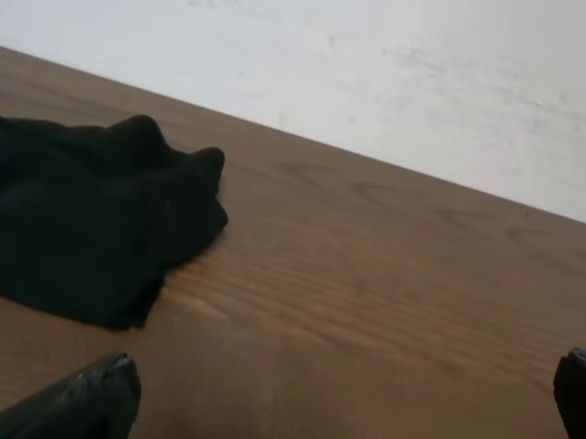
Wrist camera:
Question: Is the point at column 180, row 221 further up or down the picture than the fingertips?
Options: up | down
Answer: up

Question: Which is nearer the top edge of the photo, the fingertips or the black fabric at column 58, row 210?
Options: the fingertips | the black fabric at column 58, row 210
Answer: the black fabric at column 58, row 210

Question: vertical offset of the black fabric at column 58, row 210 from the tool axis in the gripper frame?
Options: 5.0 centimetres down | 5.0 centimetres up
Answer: 5.0 centimetres down

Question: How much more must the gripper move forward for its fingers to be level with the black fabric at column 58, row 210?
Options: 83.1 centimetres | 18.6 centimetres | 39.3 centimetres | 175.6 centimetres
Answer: 18.6 centimetres

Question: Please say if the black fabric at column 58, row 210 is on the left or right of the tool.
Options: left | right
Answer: left

